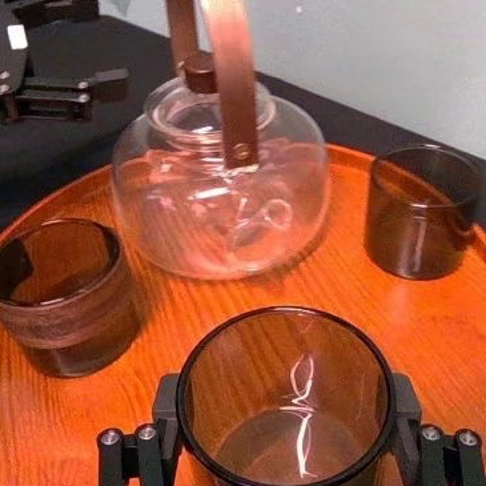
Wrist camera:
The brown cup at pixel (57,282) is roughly 6.5 cm across.
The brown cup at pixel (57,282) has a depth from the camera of 31.5 cm.
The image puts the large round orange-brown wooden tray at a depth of 25.8 cm.
